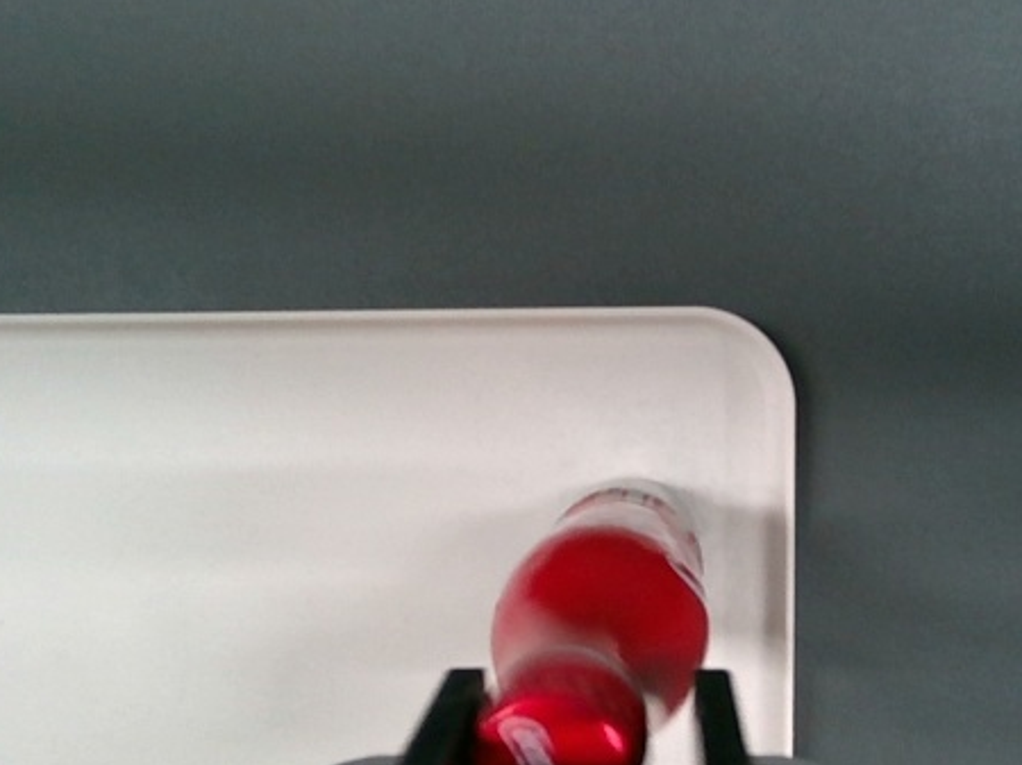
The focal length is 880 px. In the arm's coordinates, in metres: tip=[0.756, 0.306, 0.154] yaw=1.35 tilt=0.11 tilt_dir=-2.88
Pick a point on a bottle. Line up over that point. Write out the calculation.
Bottle: pixel (600, 611)
Going straight down, the gripper lands at: (578, 716)
Offset right in the picture ~ 0.001 m
Offset up in the picture ~ 0.013 m
Picture right, in the arm's axes = (cos(yaw), sin(yaw)) = (cos(1.35), sin(1.35)) = (0.219, 0.976)
Picture up, in the arm's axes = (-sin(yaw), cos(yaw)) = (-0.976, 0.219)
Move = offset right * picture right + offset up * picture up = 0.001 * (0.219, 0.976) + 0.013 * (-0.976, 0.219) = (-0.012, 0.004) m
Target = tip + move = (0.756, 0.306) + (-0.012, 0.004) = (0.744, 0.310) m
Distance to move = sqrt((-0.012)**2 + 0.004**2) = 0.013 m
Lined up before the move (within 0.02 m)? 0.013 < 0.02, so yes
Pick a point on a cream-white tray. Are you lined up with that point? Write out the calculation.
Cream-white tray: pixel (237, 505)
Going straight down, the gripper lands at: (578, 716)
Offset right in the picture ~ -0.148 m
Offset up in the picture ~ 0.018 m
Picture right, in the arm's axes = (cos(yaw), sin(yaw)) = (cos(1.35), sin(1.35)) = (0.219, 0.976)
Picture up, in the arm's axes = (-sin(yaw), cos(yaw)) = (-0.976, 0.219)
Move = offset right * picture right + offset up * picture up = -0.148 * (0.219, 0.976) + 0.018 * (-0.976, 0.219) = (-0.050, -0.141) m
Target = tip + move = (0.756, 0.306) + (-0.050, -0.141) = (0.706, 0.165) m
Distance to move = sqrt((-0.050)**2 + (-0.141)**2) = 0.150 m
Lined up (within 0.02 m)? 0.150 >= 0.02, so no
